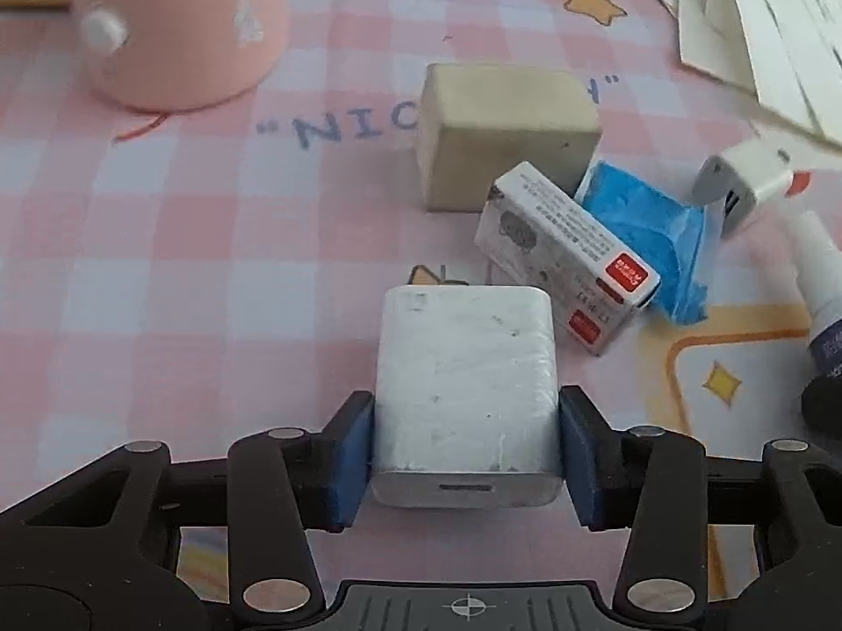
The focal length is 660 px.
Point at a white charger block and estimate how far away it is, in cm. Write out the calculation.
Pixel: (465, 378)
Opposite edges: (465, 509), (470, 285)
Span in the image = sqrt((470 - 465)^2 + (509 - 285)^2) = 224 px
Real span ≈ 5.2 cm
Depth = focal length * real span / span in the image = 660 * 5.2 / 224 = 15.3 cm
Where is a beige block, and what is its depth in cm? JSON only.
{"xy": [505, 146], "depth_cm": 19.6}
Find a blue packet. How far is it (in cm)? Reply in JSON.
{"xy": [654, 233], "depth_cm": 20.1}
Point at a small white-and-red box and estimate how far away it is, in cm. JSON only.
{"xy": [571, 260], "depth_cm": 18.2}
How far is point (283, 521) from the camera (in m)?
0.074
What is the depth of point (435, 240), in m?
0.211
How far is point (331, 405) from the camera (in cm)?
17.2
